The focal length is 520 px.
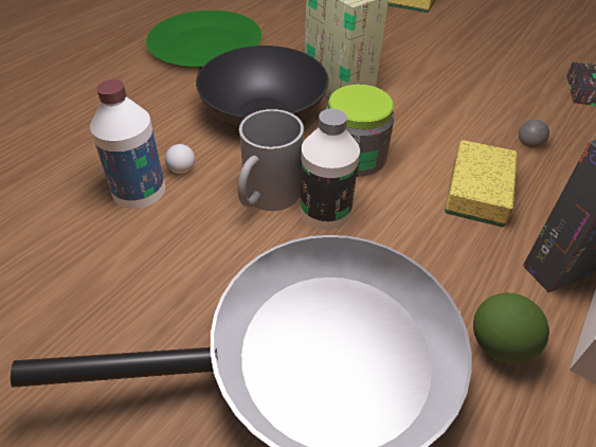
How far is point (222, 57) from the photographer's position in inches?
31.20

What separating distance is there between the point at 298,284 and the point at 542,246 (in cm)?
26.5

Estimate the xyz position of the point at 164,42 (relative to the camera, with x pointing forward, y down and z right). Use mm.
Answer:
(923, -331, -245)

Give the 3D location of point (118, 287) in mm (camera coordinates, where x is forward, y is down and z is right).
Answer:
(571, 72, -201)

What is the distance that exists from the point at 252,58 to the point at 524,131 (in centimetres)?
42.1

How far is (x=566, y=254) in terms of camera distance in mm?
537

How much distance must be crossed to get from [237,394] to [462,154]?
42.1cm

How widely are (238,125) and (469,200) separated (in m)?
0.317

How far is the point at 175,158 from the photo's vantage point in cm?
66.9

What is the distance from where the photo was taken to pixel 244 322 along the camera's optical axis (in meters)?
0.532

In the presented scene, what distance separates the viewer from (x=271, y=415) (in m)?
0.477

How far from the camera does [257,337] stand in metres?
0.530

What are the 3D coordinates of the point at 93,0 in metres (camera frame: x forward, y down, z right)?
(1.059, -0.473, -0.435)

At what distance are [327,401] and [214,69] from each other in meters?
0.527

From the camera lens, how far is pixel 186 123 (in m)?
0.775

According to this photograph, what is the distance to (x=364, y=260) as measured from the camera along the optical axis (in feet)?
1.873

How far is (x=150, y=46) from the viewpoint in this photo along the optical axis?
90.3cm
